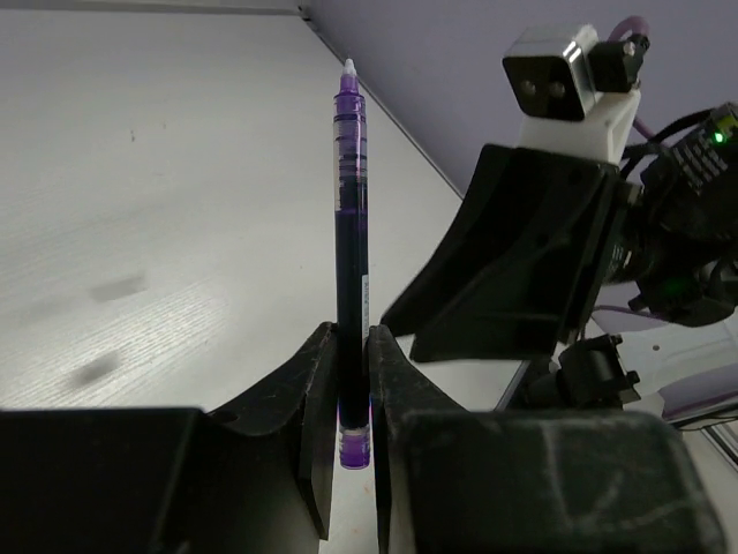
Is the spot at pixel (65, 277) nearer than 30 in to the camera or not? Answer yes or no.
Yes.

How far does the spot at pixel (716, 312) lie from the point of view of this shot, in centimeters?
Roughly 29.3 cm.

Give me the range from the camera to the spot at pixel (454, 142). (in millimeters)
Roughly 825 mm.

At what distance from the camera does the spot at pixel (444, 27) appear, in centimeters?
Roughly 75.4 cm.

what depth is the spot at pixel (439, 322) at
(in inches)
Roughly 8.1 in.

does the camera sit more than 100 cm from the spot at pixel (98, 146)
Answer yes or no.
No.

